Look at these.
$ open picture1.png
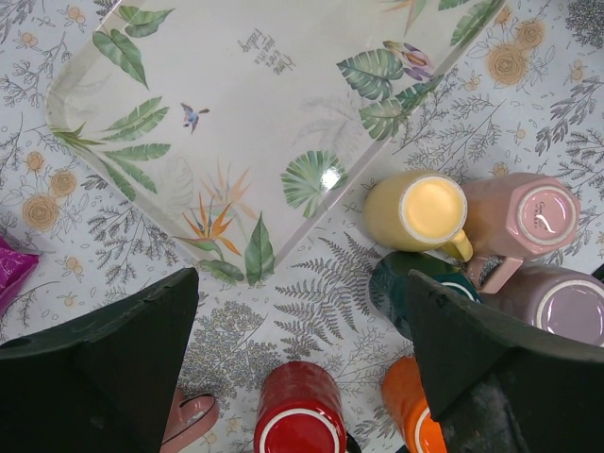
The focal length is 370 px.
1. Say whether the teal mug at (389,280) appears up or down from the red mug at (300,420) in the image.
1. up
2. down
1
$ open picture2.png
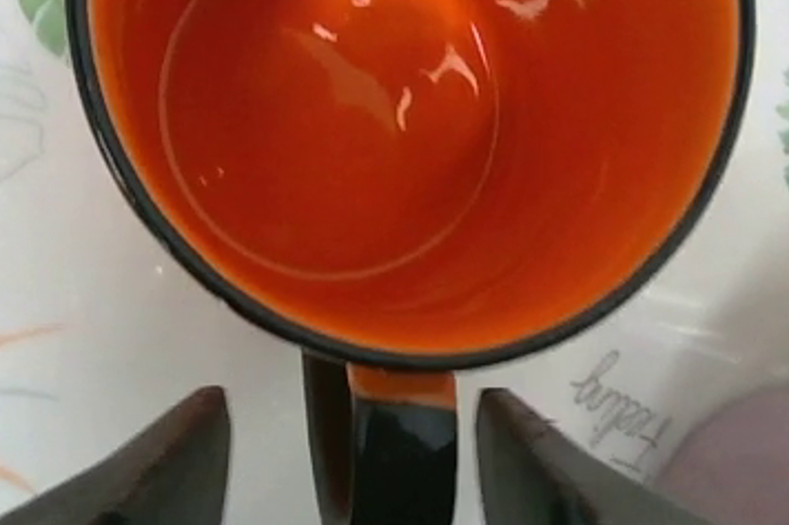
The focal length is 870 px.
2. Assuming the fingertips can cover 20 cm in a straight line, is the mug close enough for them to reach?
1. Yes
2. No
1
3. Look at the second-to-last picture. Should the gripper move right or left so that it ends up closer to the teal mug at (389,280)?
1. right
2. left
1
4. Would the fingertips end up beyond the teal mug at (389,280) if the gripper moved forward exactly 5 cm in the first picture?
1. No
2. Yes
1
